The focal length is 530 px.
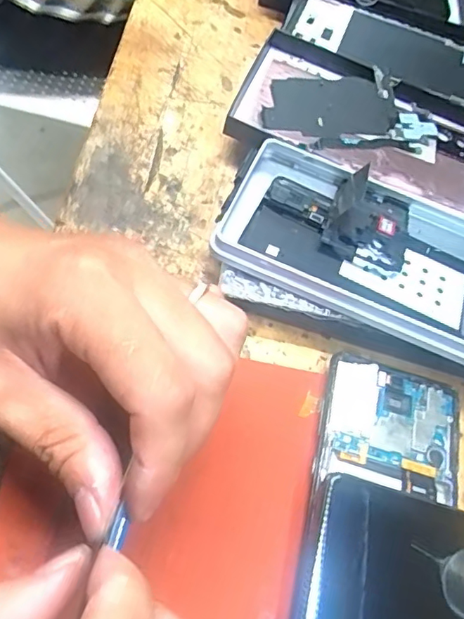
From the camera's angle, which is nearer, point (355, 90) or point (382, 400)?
point (382, 400)

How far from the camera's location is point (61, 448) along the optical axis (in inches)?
6.76

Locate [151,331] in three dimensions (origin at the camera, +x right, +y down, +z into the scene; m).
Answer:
(-0.025, 0.007, 0.166)

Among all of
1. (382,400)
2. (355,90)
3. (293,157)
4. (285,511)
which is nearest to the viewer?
(285,511)

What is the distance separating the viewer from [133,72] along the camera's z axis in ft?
1.24

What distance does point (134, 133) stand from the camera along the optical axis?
355 mm

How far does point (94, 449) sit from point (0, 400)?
0.115 feet

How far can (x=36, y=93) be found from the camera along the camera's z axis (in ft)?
2.42

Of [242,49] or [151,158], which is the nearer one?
[151,158]

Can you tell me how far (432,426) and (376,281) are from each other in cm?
8.2

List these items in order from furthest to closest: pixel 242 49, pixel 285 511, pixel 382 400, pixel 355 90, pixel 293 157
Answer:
1. pixel 242 49
2. pixel 355 90
3. pixel 293 157
4. pixel 382 400
5. pixel 285 511

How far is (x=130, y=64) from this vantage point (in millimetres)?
381

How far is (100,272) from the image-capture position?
0.540 feet

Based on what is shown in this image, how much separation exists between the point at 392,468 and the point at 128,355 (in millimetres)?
169

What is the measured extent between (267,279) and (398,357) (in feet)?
0.31

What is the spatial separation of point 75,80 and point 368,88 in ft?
1.75

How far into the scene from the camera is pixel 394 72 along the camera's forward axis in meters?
0.38

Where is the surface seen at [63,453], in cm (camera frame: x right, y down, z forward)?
(-5.4, 4.6, 17.1)

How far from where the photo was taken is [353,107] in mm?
365

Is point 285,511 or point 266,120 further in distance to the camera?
point 266,120

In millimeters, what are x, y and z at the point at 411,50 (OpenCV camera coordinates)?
(134, -193, 393)

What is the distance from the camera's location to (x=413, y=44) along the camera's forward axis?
398 millimetres

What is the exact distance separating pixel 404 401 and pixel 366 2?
326 millimetres
